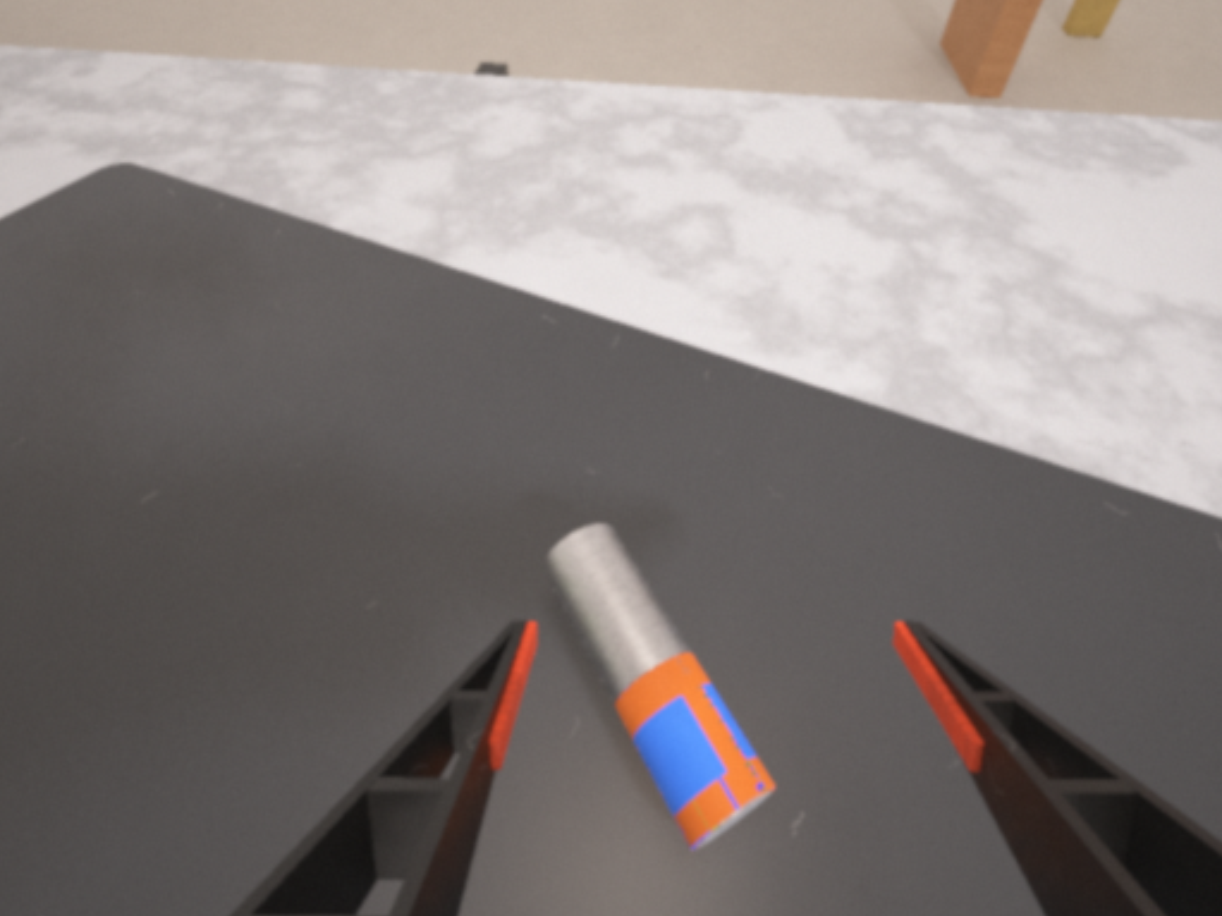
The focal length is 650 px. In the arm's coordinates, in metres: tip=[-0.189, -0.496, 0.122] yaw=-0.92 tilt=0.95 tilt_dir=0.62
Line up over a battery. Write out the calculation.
Battery: at (656, 685)
Where the gripper would land if it went straight down: (702, 677)
Error right in the image ≈ -0.010 m
Error up in the image ≈ -0.003 m
Image right, in the arm's axes = (cos(yaw), sin(yaw)) = (cos(-0.92), sin(-0.92)) = (0.606, -0.796)
Image up, in the arm's axes = (-sin(yaw), cos(yaw)) = (0.796, 0.606)
Move = error right · image right + error up · image up = -0.010 · (0.606, -0.796) + (-0.003) · (0.796, 0.606) = (-0.008, 0.006) m
Goal = tip + move = (-0.189, -0.496) + (-0.008, 0.006) = (-0.197, -0.490) m
Length of the move = √((-0.008)² + 0.006²) = 0.010 m
Lined up already (within 0.02 m)? 0.010 < 0.02, so yes
